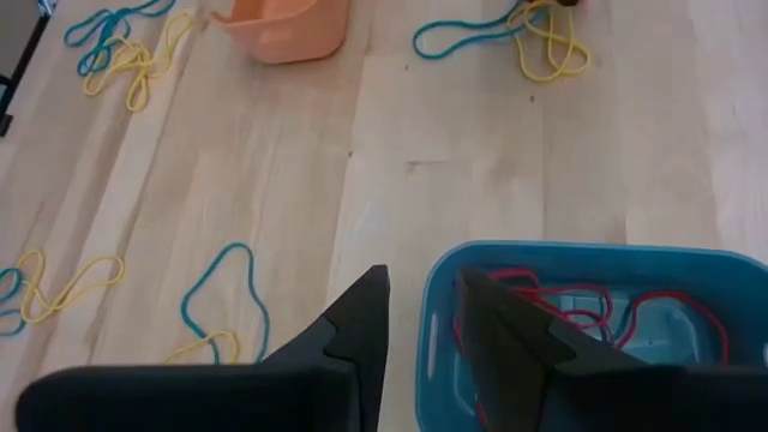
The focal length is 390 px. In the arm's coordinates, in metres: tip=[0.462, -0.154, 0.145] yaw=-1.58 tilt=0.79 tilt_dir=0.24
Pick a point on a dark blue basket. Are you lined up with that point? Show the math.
Dark blue basket: at (672, 270)
Where the gripper would land if lowered vertically: (458, 338)
Offset right in the image ≈ 0.108 m
Offset up in the image ≈ 0.025 m
Image right, in the arm's axes = (cos(yaw), sin(yaw)) = (cos(-1.58), sin(-1.58)) = (-0.009, -1.000)
Image up, in the arm's axes = (-sin(yaw), cos(yaw)) = (1.000, -0.009)
Move = offset right · image right + offset up · image up = 0.108 · (-0.009, -1.000) + 0.025 · (1.000, -0.009) = (0.024, -0.108) m
Goal = tip + move = (0.462, -0.154) + (0.024, -0.108) = (0.486, -0.262) m
Length of the move = √(0.024² + (-0.108)²) = 0.111 m
Lined up (within 0.02 m)? 0.111 ≥ 0.02, so no
